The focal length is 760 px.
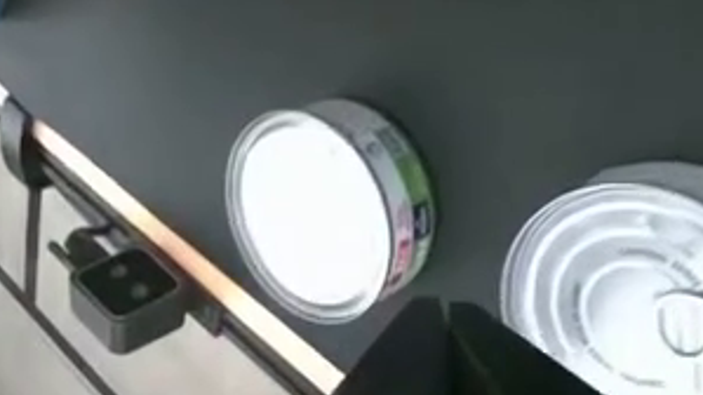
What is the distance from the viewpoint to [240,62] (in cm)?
34.4

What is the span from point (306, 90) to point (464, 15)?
3.33 inches

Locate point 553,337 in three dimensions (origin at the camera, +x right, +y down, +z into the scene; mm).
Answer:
(64, 44, 237)

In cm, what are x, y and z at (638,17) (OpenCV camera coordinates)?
(8.6, -5.4, 22.3)

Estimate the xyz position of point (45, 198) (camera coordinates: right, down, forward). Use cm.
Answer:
(-20.3, 0.1, 51.1)

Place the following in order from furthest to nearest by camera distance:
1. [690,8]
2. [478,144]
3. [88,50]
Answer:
[88,50]
[478,144]
[690,8]

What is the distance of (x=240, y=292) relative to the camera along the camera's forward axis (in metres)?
0.39

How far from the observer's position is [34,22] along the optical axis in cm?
45.2

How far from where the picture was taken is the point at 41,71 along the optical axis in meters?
0.46

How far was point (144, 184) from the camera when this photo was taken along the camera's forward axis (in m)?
0.42

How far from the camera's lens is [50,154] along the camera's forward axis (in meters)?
0.48

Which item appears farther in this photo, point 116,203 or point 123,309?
point 116,203

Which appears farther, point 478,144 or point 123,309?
point 123,309

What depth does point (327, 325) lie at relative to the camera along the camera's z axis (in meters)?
0.35

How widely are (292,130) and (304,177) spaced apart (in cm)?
1.8

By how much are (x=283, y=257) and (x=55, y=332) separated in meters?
2.48

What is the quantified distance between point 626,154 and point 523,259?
0.05 m

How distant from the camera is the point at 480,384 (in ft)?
0.27

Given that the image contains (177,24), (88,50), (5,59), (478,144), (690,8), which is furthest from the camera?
(5,59)

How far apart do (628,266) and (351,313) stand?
11.3cm

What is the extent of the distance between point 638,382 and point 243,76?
8.35 inches

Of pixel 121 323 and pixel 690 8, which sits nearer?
pixel 690 8

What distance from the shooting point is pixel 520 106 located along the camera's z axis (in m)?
0.26
